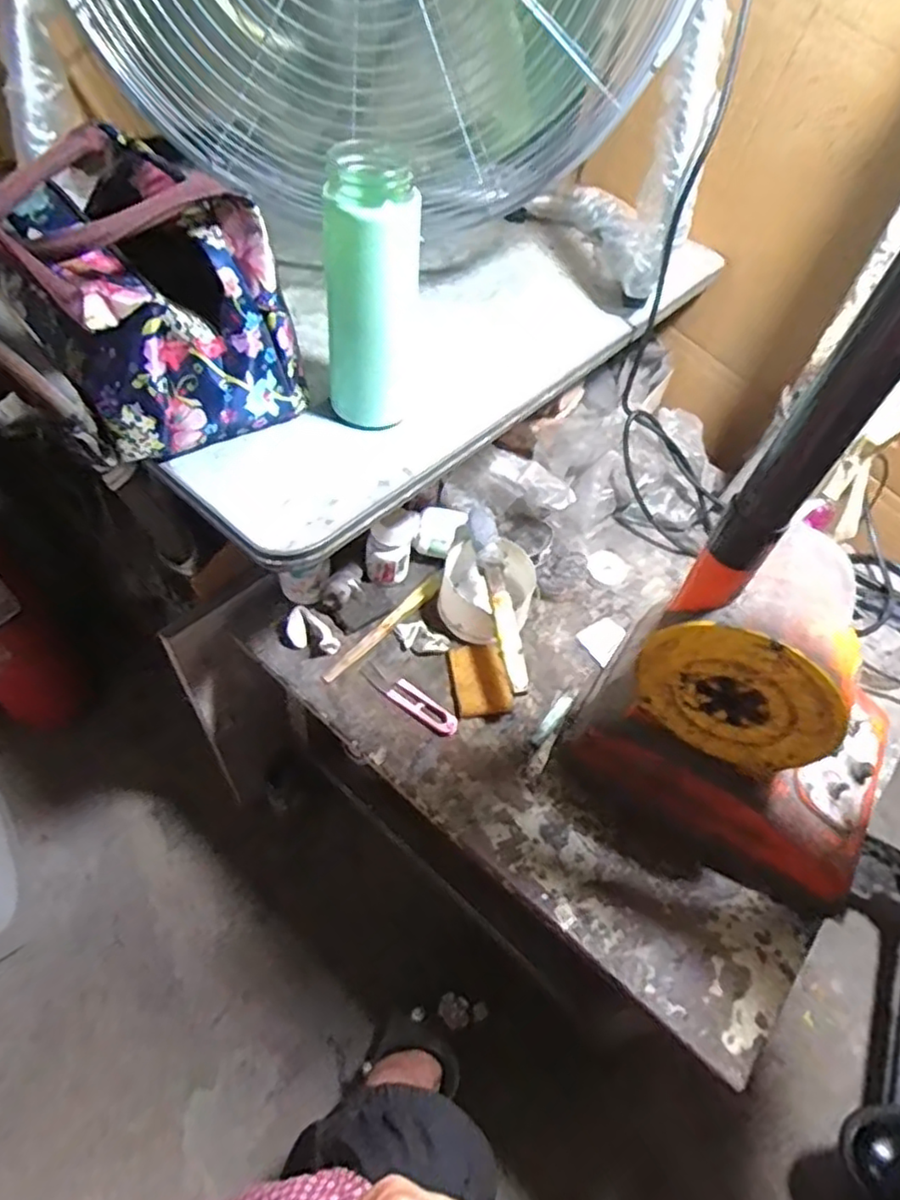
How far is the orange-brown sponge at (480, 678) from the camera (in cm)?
61.5
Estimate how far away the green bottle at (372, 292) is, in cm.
47.8
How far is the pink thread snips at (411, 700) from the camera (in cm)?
59.1
